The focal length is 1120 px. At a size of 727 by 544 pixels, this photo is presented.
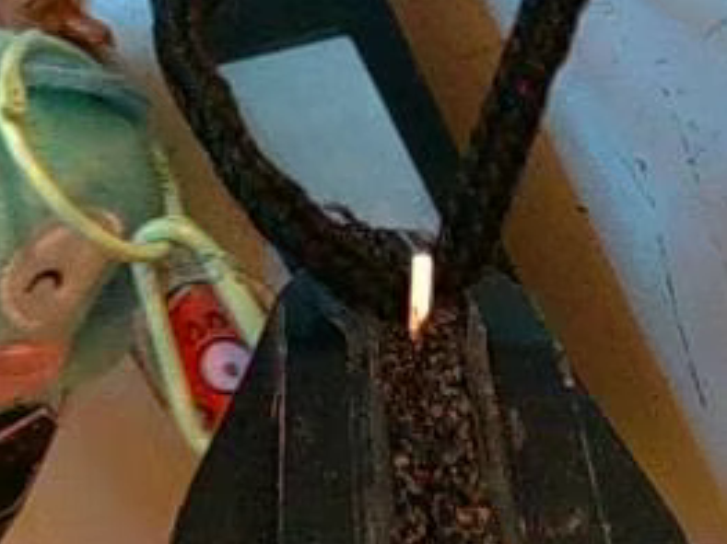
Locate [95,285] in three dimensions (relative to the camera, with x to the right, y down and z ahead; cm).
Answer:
(-4.6, 0.2, 18.9)

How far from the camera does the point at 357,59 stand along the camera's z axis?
14.2 cm

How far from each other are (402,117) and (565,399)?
67 millimetres

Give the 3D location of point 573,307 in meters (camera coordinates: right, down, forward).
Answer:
(0.029, 0.005, 0.162)

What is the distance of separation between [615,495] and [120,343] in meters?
0.146

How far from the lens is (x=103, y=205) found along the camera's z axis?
0.177 m

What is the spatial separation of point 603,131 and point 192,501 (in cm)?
8.2

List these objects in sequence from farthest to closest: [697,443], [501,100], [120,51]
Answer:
[120,51] → [697,443] → [501,100]

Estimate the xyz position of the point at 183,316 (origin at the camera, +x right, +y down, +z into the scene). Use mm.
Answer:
(-29, 7, 182)

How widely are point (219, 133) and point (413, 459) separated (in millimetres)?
32

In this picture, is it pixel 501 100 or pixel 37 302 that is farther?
pixel 37 302

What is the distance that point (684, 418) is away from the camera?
16.2 cm

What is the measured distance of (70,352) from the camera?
19.9 centimetres

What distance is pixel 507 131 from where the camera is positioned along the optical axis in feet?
0.287

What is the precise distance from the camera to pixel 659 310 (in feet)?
0.498

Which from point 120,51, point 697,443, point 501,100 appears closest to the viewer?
point 501,100

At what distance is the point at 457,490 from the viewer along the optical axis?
7.8cm

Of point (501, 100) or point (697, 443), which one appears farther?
point (697, 443)

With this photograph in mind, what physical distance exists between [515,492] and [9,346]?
4.98 inches

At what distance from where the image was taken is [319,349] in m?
0.087

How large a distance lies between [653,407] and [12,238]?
3.90 inches

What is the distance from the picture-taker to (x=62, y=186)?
0.561 ft
